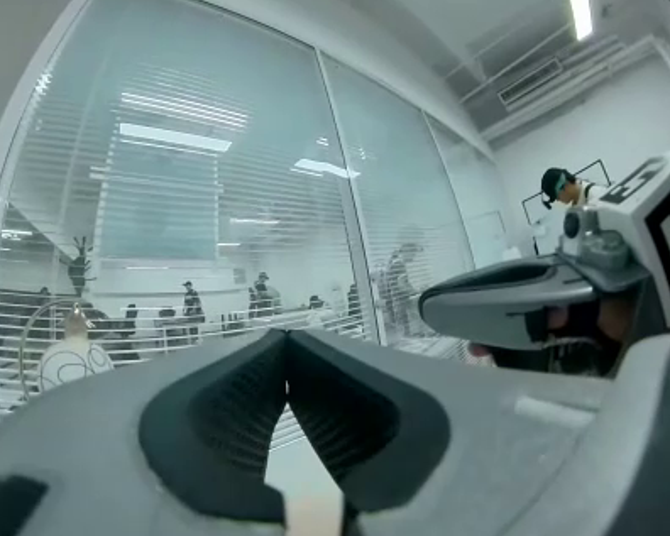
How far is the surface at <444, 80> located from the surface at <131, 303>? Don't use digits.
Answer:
Three hundred sixty-two centimetres.
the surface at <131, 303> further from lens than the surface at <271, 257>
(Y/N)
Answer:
N.
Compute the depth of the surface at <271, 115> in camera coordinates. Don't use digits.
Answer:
Seventy-nine centimetres.
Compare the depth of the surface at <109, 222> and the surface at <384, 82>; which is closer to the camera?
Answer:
The surface at <109, 222>.
